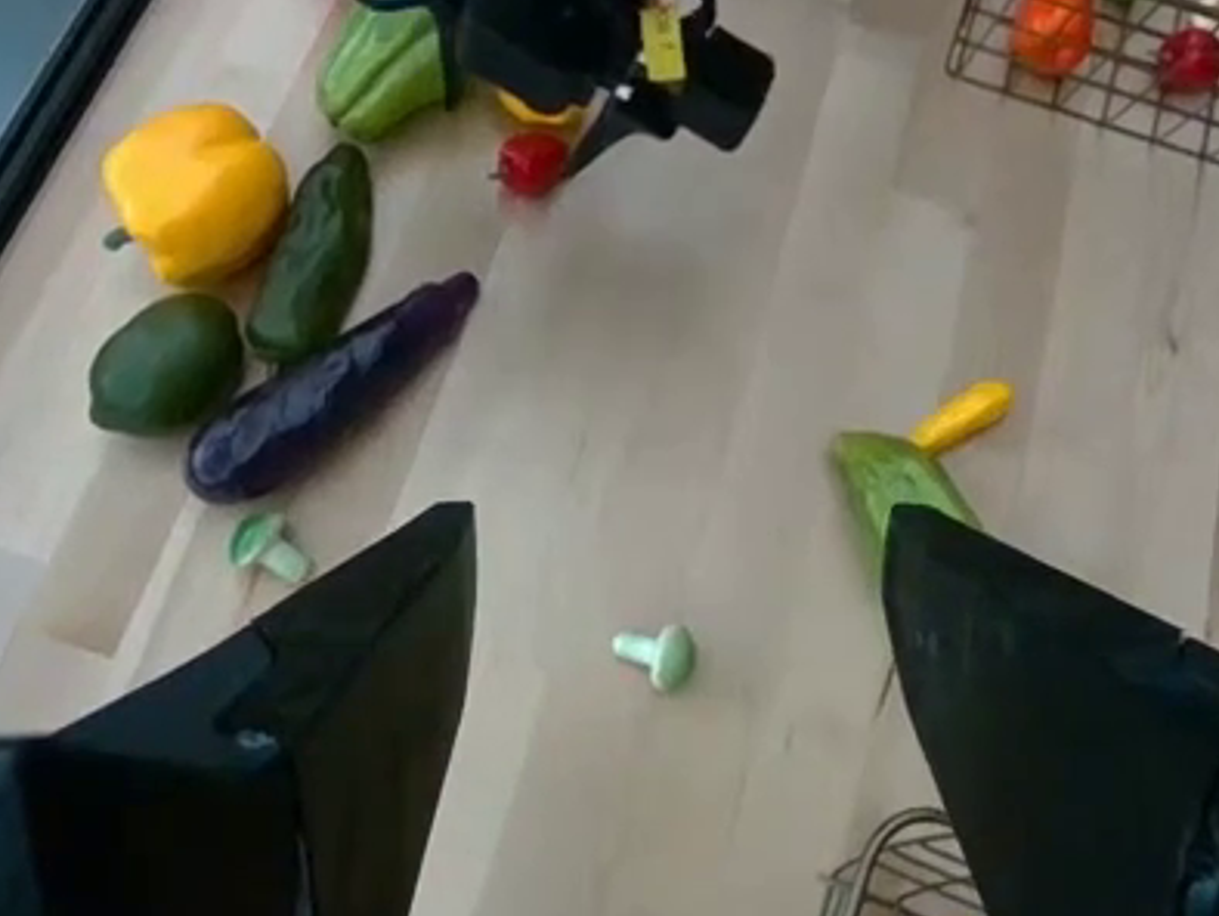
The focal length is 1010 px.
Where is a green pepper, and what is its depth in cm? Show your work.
Position in the image: (317, 261)
Edges: (279, 240), (363, 273)
Apparent size = sqrt((363 - 279)**2 + (273 - 240)**2) = 90 px
True size ~ 4.2 cm
Distance = focal length * true size / apparent size = 1010 * 4.2 / 90 = 47.1 cm
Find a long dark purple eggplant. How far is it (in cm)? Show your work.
Position in the image: (292, 419)
Edges: (189, 485), (469, 315)
Apparent size = sqrt((469 - 189)**2 + (485 - 315)**2) = 328 px
True size ~ 15.5 cm
Distance = focal length * true size / apparent size = 1010 * 15.5 / 328 = 47.7 cm
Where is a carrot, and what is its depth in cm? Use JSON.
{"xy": [1053, 13], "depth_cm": 54.8}
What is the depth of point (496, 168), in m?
0.54
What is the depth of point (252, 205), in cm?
47.0
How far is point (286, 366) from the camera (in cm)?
47.3
